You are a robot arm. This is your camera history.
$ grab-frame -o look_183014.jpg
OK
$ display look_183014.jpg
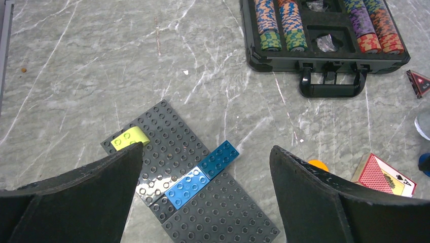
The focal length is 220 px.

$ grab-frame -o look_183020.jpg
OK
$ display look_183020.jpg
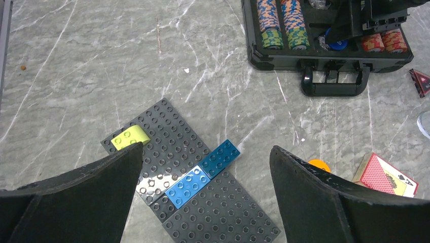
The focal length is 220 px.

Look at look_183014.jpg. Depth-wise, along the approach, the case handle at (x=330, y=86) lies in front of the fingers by 24.9 centimeters.
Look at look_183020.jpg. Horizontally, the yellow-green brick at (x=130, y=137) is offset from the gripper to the left.
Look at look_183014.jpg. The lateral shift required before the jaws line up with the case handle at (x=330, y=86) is 23.2 centimeters right.
